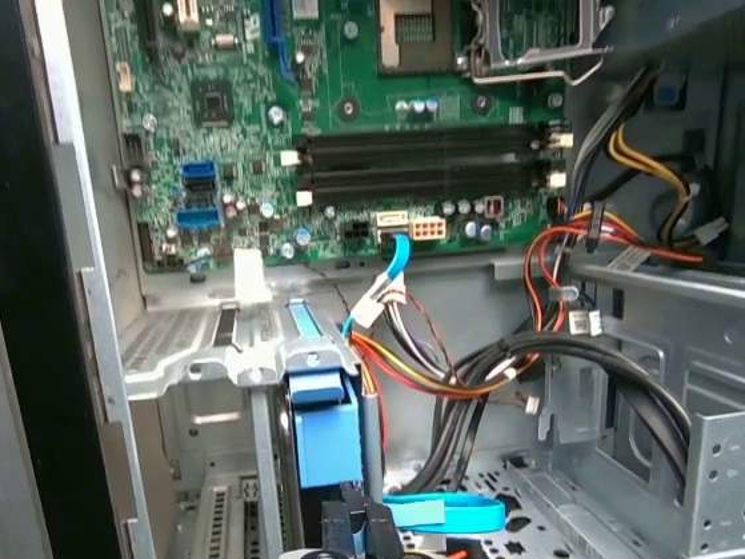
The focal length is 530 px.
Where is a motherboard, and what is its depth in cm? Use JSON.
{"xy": [299, 130], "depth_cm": 29.1}
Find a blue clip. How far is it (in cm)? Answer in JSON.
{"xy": [461, 514], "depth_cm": 22.5}
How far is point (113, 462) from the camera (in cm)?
15.6
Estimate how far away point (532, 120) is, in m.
0.305
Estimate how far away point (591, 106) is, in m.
0.316
